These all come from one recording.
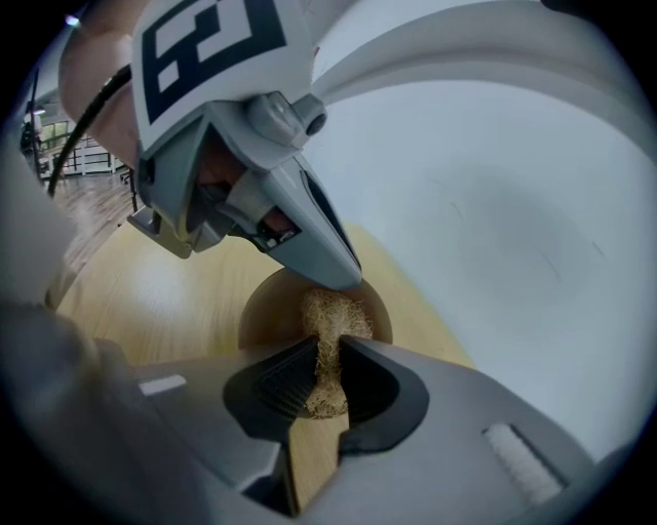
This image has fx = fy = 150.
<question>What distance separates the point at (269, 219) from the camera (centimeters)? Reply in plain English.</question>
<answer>The point at (269, 219) is at a depth of 6.6 cm.</answer>
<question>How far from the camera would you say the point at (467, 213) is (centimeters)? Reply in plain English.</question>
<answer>Relative to the camera, the point at (467, 213) sits at a depth of 25.1 cm.</answer>
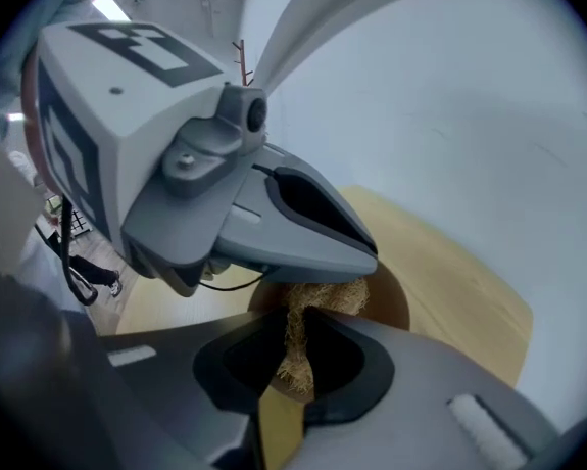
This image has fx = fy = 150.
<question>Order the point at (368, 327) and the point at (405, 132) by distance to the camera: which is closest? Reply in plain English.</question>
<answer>Depth-wise, of the point at (368, 327) and the point at (405, 132), the nearer is the point at (368, 327).</answer>
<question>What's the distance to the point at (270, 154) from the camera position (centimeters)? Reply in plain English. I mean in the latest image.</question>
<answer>From the lens, the point at (270, 154) is about 11.0 cm away.</answer>
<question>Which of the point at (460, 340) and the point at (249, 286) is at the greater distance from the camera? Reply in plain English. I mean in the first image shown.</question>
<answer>Ranking the point at (460, 340) and the point at (249, 286) by depth, the farther comes out as the point at (460, 340).</answer>
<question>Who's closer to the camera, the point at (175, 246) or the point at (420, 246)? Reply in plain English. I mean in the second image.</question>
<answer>Checking the point at (175, 246) against the point at (420, 246), the one with less depth is the point at (175, 246).</answer>
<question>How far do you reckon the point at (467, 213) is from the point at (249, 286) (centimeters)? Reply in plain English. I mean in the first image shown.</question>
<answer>Taking depth into account, the point at (467, 213) and the point at (249, 286) are 40.9 cm apart.</answer>
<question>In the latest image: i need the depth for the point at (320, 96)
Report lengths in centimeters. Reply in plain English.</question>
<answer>The camera is separated from the point at (320, 96) by 52.1 cm.</answer>
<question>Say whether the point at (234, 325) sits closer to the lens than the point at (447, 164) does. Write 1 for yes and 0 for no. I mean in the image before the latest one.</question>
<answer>1</answer>
